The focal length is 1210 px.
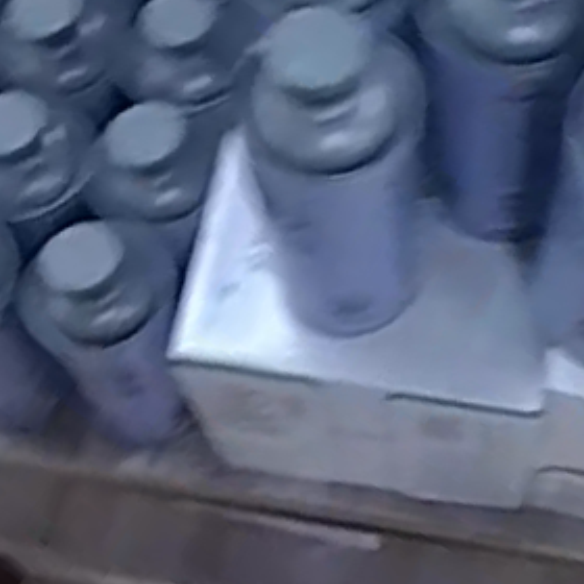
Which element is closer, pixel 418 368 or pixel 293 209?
pixel 293 209

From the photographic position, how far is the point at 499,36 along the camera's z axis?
54.0 centimetres

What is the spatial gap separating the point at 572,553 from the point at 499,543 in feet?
0.164

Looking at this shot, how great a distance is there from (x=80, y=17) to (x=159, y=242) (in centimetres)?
17.5

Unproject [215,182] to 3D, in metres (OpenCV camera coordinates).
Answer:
(-0.043, -0.062, 0.704)

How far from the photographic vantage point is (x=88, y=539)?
1.173 metres

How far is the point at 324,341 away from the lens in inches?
25.60

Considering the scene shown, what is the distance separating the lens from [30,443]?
0.849 m

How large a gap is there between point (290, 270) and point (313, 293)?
0.064 feet

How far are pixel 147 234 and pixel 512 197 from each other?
0.658 ft

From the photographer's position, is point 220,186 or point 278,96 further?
point 220,186

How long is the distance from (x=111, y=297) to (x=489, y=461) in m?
0.236

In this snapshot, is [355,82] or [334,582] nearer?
[355,82]

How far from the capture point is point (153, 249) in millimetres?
680

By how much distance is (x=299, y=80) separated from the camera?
51.4cm

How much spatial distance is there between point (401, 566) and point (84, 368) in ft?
1.581

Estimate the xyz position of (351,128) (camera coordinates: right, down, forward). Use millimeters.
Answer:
(26, -70, 529)

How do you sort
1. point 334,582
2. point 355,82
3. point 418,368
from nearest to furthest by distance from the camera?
point 355,82 < point 418,368 < point 334,582

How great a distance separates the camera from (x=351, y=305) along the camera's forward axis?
2.024 feet

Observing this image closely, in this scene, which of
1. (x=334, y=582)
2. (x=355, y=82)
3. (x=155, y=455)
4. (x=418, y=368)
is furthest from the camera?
(x=334, y=582)

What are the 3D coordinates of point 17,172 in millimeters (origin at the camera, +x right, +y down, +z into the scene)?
(-159, -69, 727)

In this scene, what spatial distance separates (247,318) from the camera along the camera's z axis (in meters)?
0.659

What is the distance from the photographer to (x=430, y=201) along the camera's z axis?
671 millimetres
